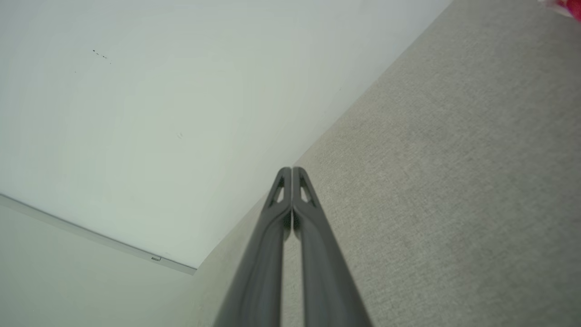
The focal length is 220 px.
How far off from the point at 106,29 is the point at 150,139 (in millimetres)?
284

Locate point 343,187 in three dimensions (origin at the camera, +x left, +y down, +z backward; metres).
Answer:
(-0.068, 0.032, -0.276)

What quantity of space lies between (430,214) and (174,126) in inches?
25.08

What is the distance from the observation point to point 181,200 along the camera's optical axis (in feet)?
2.542

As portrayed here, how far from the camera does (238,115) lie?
600 mm

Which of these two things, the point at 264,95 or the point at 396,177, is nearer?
the point at 396,177

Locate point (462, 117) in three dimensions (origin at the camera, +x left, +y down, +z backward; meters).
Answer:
(-0.153, -0.039, -0.192)

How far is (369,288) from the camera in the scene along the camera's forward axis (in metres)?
0.179

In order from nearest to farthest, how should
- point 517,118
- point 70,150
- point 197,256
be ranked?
point 517,118, point 70,150, point 197,256

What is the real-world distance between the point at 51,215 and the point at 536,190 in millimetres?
1319

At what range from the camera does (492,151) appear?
157mm

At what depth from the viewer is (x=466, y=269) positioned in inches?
5.32

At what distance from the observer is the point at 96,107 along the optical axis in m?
0.591

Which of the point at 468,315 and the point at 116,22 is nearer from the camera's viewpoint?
the point at 468,315

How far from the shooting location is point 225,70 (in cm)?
53.8

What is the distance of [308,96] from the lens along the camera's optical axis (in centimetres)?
57.2

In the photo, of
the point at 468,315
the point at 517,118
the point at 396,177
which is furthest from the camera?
the point at 396,177

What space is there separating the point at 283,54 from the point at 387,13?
0.242 metres

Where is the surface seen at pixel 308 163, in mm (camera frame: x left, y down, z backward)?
(-37, 4, -420)

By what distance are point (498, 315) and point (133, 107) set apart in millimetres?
752

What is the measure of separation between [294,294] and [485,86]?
27.7 cm

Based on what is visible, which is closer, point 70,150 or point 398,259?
point 398,259

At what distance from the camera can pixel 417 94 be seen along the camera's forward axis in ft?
0.846
